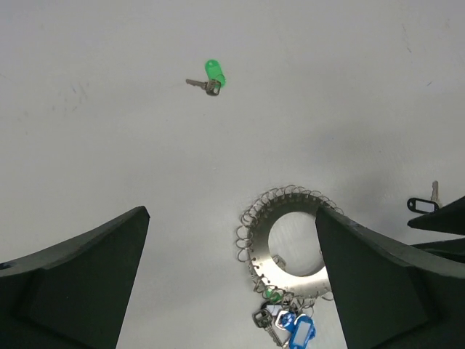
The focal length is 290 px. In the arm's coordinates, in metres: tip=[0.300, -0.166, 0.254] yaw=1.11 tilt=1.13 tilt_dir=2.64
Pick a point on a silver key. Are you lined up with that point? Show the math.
Silver key: at (262, 318)
Going straight down, the gripper lands at: (215, 234)
Offset right in the image ~ 0.064 m
Offset up in the image ~ -0.106 m
Image right, in the arm's axes = (cos(yaw), sin(yaw)) = (cos(1.11), sin(1.11)) = (0.445, 0.896)
Image up, in the arm's axes = (-sin(yaw), cos(yaw)) = (-0.896, 0.445)
Move = offset right * image right + offset up * image up = 0.064 * (0.445, 0.896) + (-0.106) * (-0.896, 0.445) = (0.123, 0.010) m
New position = tip + move = (0.300, -0.166) + (0.123, 0.010) = (0.423, -0.156) m
Length of the move = sqrt(0.123**2 + 0.010**2) = 0.123 m
Lined up (within 0.02 m)? 0.123 >= 0.02, so no
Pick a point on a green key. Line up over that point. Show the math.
Green key: at (213, 70)
Going straight down, the gripper lands at: (215, 234)
Offset right in the image ~ -0.007 m
Offset up in the image ~ 0.241 m
Image right, in the arm's axes = (cos(yaw), sin(yaw)) = (cos(1.11), sin(1.11)) = (0.445, 0.896)
Image up, in the arm's axes = (-sin(yaw), cos(yaw)) = (-0.896, 0.445)
Move = offset right * image right + offset up * image up = -0.007 * (0.445, 0.896) + 0.241 * (-0.896, 0.445) = (-0.219, 0.101) m
New position = tip + move = (0.300, -0.166) + (-0.219, 0.101) = (0.081, -0.065) m
Length of the move = sqrt((-0.219)**2 + 0.101**2) = 0.241 m
Already lined up (within 0.02 m)? 0.241 >= 0.02, so no
